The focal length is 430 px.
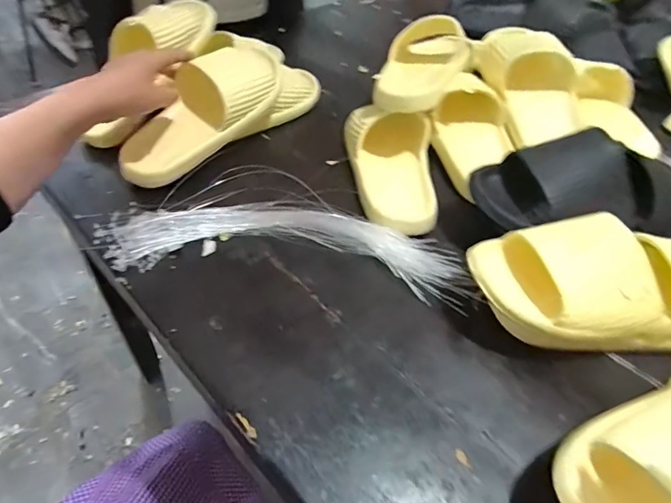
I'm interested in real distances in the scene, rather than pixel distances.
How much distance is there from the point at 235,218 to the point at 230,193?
3.3cm

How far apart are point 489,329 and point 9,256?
6.024 feet

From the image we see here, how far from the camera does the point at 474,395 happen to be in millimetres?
375

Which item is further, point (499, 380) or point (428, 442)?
point (499, 380)

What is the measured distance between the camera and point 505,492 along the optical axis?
0.33 meters

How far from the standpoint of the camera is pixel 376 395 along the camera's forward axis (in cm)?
36.1

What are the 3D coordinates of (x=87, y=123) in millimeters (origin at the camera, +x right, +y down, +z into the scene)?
(-239, -124, 392)

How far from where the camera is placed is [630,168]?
1.522 feet

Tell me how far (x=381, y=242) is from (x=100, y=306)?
135.3 cm

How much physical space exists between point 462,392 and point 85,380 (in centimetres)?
124.3

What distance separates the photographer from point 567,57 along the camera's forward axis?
1.969 feet

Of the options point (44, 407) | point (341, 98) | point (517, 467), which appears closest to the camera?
point (517, 467)

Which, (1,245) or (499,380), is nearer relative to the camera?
(499,380)

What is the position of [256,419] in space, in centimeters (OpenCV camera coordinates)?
(-6.4, 13.5, 34.3)

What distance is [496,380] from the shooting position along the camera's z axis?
0.39 metres

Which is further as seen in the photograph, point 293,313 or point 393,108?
point 393,108

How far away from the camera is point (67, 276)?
1.54m

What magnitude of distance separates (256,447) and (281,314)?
12.2 centimetres

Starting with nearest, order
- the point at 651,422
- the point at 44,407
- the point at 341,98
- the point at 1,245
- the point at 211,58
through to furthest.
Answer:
the point at 651,422
the point at 211,58
the point at 341,98
the point at 44,407
the point at 1,245

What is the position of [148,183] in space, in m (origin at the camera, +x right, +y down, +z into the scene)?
(-0.217, -0.079, 0.478)

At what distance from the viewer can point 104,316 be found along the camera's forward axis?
1.38 meters

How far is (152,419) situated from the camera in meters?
1.21

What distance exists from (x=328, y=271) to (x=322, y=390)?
0.423 feet
